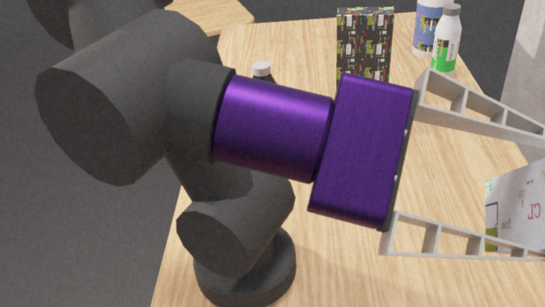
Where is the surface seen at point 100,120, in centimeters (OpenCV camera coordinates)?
(-11.4, -2.2, 31.8)

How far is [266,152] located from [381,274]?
33.0 centimetres

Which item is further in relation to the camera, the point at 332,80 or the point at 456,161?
the point at 332,80

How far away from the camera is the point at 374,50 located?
831mm

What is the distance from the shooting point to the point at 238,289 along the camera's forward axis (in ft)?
1.80

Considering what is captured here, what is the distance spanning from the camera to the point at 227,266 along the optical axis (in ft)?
1.73

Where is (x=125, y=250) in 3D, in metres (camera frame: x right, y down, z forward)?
(-0.475, 0.314, 1.539)

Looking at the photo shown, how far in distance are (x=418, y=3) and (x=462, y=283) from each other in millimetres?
623

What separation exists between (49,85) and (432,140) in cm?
63.5

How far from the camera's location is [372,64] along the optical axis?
0.85 meters

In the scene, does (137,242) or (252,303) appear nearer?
(252,303)

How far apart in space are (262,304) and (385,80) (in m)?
0.48

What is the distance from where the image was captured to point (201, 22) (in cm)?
181.7

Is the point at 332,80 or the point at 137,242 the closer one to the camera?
the point at 332,80

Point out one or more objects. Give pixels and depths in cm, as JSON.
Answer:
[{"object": "box", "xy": [364, 42], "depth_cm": 82.5}, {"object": "bottle", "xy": [446, 40], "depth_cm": 91.1}]

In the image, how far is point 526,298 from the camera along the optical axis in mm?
554

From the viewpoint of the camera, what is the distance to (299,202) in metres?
0.71

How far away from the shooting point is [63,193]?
1.79 metres
